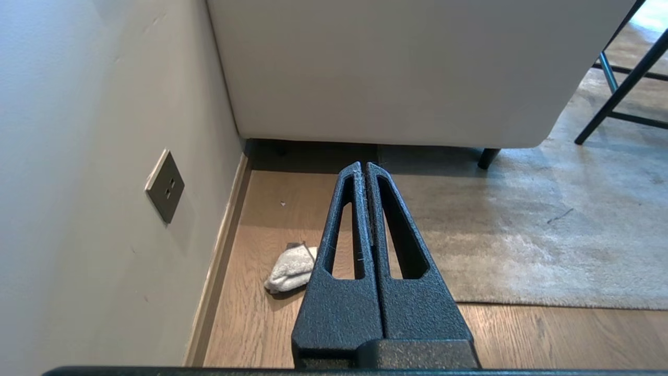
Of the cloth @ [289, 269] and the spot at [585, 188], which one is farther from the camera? spot at [585, 188]
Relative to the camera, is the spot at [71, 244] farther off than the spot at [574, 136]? No.
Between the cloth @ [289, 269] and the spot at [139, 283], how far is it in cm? 33.6
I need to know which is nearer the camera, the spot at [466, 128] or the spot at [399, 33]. spot at [399, 33]
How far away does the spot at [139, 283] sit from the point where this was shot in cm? 46.7
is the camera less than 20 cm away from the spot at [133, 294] No.
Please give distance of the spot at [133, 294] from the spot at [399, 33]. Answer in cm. 66.0
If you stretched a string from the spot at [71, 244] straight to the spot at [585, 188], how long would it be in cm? 124.7
